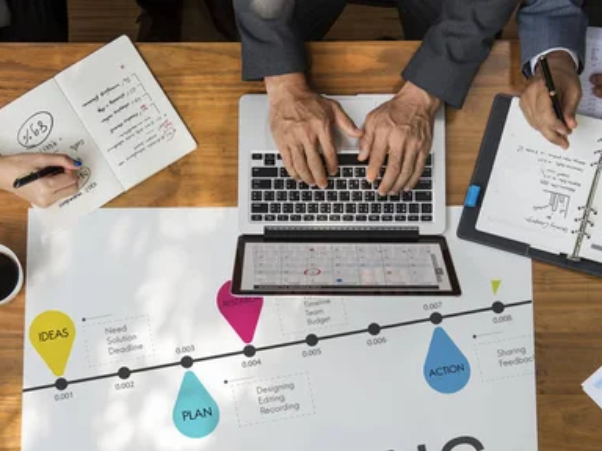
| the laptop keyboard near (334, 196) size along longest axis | 28 cm |
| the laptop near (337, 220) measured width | 33 cm |
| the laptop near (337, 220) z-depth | 147 cm |
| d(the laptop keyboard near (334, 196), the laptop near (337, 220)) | 4 cm |
